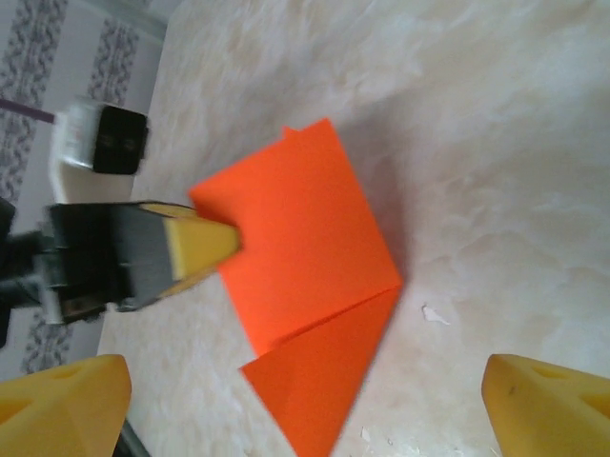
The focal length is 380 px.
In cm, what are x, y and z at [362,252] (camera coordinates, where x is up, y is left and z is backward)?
(-1.1, -3.0, -19.8)

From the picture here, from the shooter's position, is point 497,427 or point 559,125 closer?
point 497,427

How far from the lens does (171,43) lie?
711 mm

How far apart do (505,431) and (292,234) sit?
0.455ft

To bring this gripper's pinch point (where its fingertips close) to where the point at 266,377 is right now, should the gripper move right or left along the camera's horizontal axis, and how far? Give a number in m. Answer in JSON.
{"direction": "left", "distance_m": 0.021}

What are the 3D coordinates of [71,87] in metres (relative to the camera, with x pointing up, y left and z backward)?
(0.285, 0.456, -0.725)

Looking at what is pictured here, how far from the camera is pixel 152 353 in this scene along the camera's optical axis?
1.552 feet

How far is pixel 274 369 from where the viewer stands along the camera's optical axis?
0.655 feet

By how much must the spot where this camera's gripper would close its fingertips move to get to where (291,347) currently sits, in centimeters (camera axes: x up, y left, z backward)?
(-2.6, 0.8, -10.6)

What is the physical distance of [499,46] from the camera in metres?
0.19

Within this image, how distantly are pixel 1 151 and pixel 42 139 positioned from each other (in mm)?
67

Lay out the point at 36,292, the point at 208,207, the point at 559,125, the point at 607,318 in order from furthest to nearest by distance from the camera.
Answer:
the point at 36,292
the point at 208,207
the point at 559,125
the point at 607,318

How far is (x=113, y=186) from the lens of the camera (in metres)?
0.24

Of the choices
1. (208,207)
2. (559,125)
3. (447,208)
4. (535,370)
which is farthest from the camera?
(208,207)

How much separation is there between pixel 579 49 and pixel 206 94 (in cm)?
44.1

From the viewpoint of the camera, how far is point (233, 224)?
0.709 ft

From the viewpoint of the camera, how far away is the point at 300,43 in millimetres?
342

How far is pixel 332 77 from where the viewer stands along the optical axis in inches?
11.58

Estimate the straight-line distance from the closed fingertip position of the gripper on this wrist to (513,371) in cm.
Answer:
4.7

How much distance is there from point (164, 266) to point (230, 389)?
0.16 m

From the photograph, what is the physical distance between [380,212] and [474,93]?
0.08m

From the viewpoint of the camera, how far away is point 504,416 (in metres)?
0.09

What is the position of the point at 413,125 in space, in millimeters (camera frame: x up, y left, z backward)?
(64, -64, -223)

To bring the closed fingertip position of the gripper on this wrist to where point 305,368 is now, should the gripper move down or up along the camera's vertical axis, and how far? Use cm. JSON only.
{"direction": "down", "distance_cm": 3.9}

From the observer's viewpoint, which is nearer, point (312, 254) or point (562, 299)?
point (562, 299)

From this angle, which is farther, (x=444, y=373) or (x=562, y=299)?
(x=444, y=373)

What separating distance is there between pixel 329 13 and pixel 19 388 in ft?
1.09
